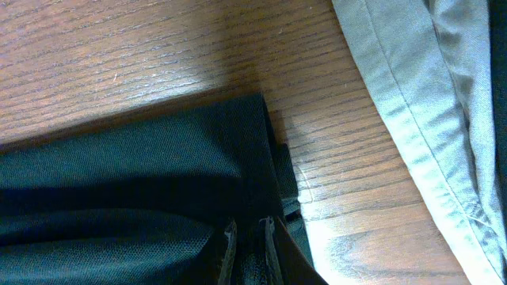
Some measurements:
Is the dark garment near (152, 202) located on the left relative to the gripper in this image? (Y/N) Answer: Y
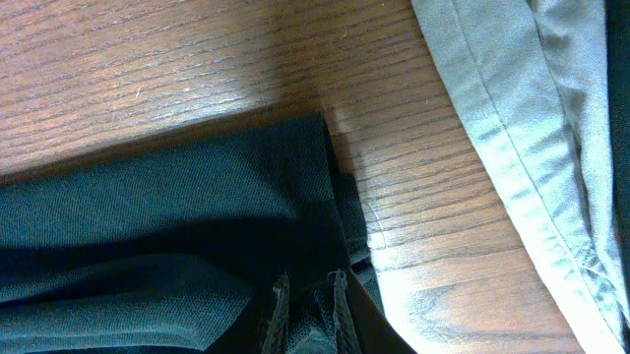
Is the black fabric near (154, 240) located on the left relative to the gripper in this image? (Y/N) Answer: Y
